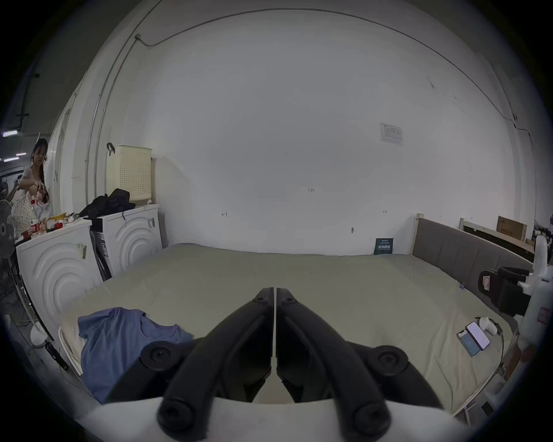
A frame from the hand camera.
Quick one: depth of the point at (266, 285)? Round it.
about 29 inches

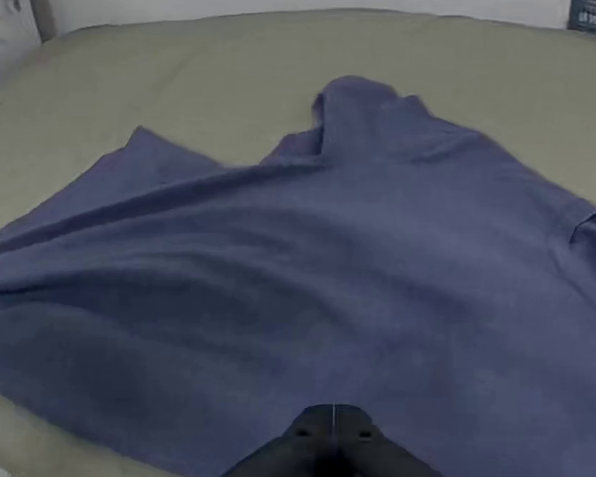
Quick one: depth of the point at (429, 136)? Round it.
about 15 inches

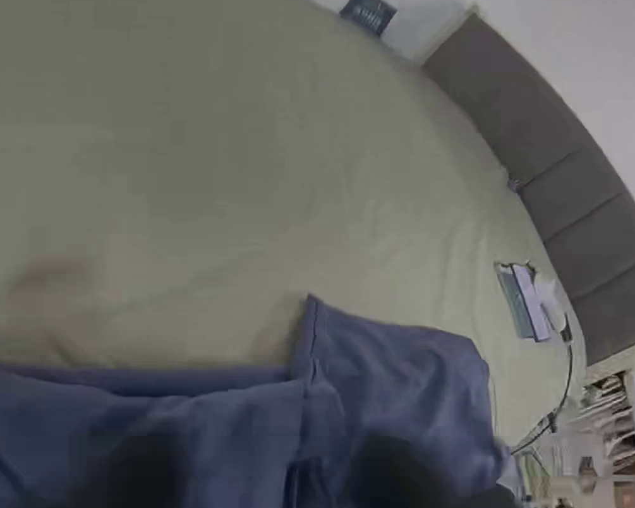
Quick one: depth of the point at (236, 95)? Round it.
about 14 inches

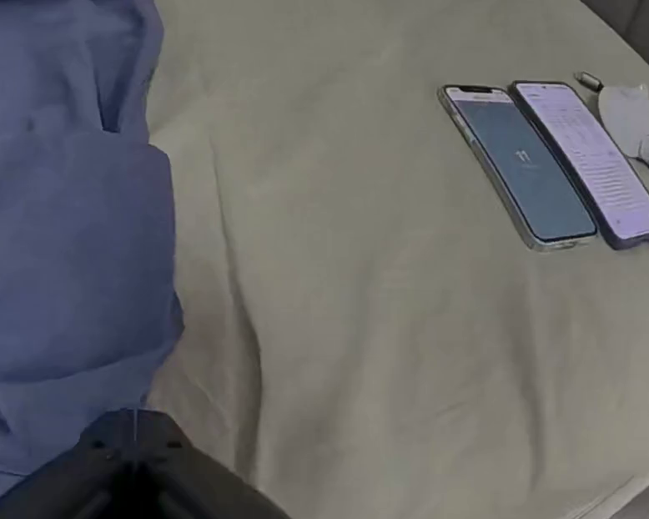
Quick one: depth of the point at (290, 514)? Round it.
about 6 inches

